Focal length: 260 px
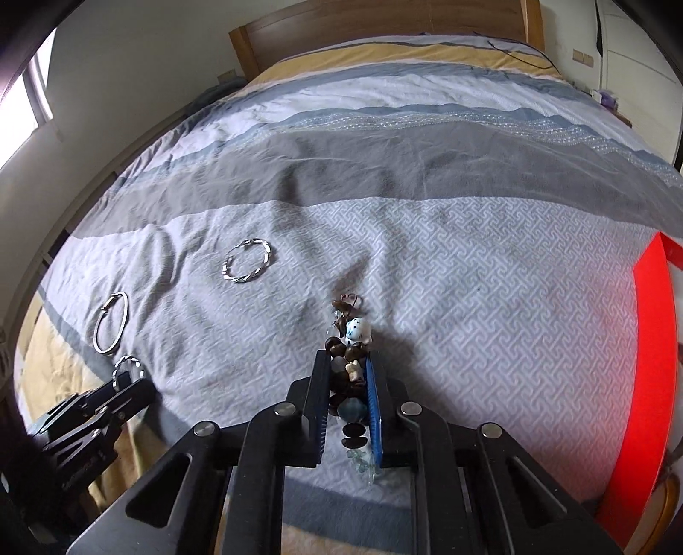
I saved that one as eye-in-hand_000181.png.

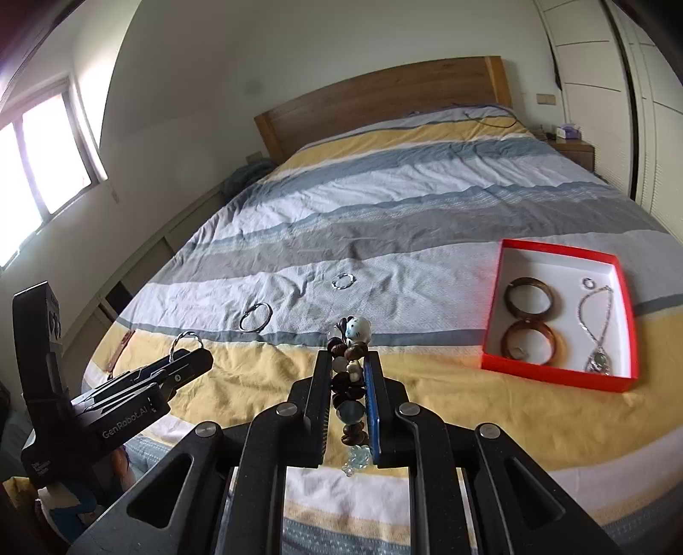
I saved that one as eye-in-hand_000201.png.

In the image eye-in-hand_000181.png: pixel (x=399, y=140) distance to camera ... 234 mm
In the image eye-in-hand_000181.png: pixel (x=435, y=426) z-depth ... 68 mm
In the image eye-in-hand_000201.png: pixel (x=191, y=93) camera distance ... 1445 mm
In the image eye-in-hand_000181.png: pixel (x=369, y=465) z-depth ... 92 mm
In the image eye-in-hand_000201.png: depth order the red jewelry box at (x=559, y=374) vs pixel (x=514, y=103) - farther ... Pixel (x=514, y=103)
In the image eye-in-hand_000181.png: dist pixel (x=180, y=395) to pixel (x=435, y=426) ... 139 mm
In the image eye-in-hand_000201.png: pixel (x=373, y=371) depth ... 101 mm
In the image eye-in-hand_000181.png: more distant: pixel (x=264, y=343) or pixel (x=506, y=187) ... Pixel (x=506, y=187)
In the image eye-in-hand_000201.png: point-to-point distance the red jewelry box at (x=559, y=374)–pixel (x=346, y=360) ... 237 mm
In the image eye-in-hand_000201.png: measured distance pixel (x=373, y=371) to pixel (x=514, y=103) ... 2093 mm
